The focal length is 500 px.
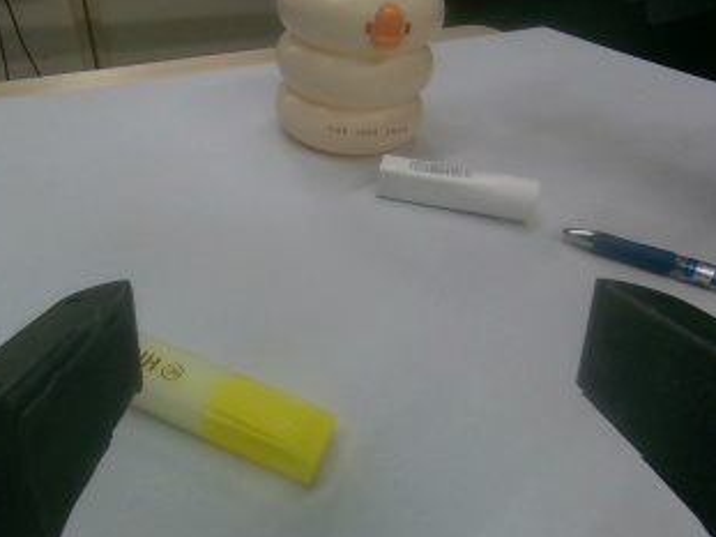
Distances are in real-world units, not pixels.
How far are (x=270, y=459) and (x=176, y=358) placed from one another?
0.05 meters

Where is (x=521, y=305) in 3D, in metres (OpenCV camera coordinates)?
(0.075, 0.017, 0.241)

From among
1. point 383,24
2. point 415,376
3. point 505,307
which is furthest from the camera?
point 383,24

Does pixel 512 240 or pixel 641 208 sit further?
pixel 641 208

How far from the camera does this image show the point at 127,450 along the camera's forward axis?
158 mm

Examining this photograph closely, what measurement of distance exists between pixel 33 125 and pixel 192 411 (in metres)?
0.27

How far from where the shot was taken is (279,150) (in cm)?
32.8

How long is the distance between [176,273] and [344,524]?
134mm

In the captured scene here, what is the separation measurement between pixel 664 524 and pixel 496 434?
55 mm

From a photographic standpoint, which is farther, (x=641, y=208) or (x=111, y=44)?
(x=111, y=44)

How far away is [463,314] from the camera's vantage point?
9.09 inches

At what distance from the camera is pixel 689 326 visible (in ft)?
0.25

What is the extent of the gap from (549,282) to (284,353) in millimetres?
140

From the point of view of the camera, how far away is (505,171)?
0.34m

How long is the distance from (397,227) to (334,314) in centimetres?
7.9

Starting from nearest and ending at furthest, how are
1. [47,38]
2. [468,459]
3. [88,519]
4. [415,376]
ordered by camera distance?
[88,519], [468,459], [415,376], [47,38]

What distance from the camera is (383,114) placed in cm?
31.6

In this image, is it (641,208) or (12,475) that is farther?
(641,208)

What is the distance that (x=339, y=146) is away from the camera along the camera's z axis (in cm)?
32.3

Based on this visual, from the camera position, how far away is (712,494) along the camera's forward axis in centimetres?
7.1

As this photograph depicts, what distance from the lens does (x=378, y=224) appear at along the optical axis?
0.28 meters

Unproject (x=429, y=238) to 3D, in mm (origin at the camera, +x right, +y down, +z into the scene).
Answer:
(38, -16, 274)

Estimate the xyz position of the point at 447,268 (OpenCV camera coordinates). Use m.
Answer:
(0.044, 0.000, 0.255)
